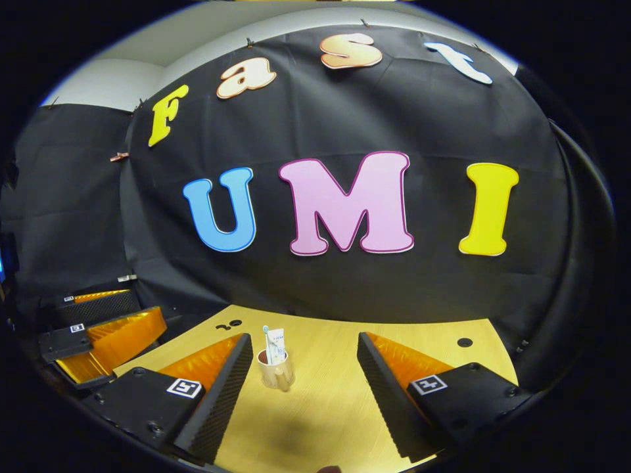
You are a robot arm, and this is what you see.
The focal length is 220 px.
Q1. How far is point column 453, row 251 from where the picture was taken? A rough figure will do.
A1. ~528 millimetres

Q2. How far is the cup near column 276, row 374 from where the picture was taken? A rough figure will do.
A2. ~395 millimetres

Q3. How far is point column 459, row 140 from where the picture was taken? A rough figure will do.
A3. ~424 millimetres

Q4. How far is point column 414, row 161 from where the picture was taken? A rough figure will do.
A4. ~489 millimetres

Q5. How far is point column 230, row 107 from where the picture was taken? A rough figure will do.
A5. ~542 millimetres

